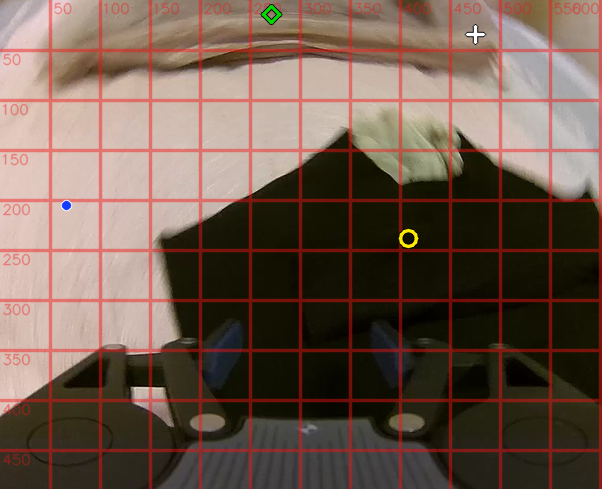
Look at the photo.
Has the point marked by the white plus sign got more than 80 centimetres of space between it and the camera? no
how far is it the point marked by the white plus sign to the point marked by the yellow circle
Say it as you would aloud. forty-four centimetres
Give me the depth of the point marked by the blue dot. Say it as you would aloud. twenty-four centimetres
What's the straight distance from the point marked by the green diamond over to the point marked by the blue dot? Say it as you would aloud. thirty-three centimetres
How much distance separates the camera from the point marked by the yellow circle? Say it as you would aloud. twenty-five centimetres
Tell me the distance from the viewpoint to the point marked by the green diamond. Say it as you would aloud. thirty-six centimetres
